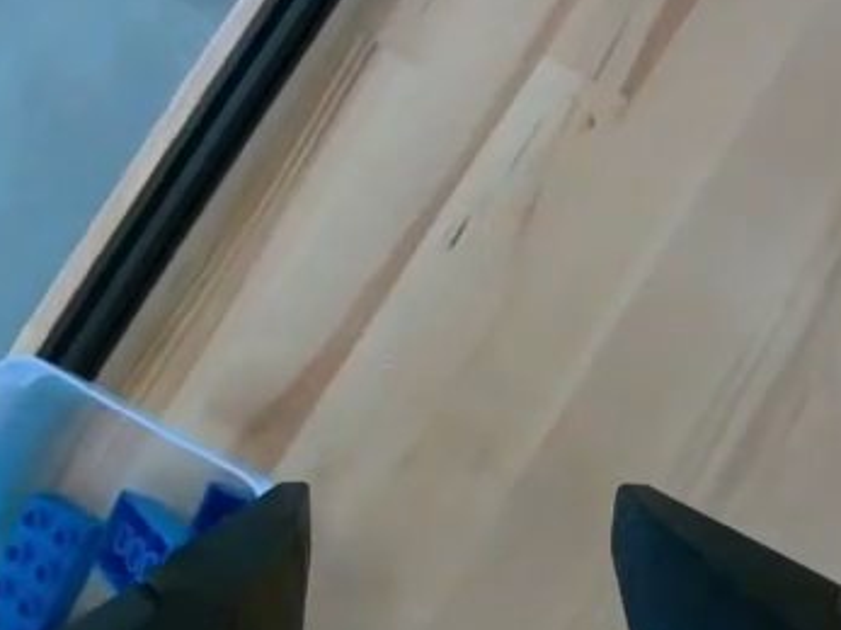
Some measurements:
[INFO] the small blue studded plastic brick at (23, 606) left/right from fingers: 0.17 metres to the left
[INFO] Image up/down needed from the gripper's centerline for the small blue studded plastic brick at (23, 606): Down
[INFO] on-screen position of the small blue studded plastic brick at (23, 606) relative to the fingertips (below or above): Below
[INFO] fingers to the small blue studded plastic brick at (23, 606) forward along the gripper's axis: 0.17 metres
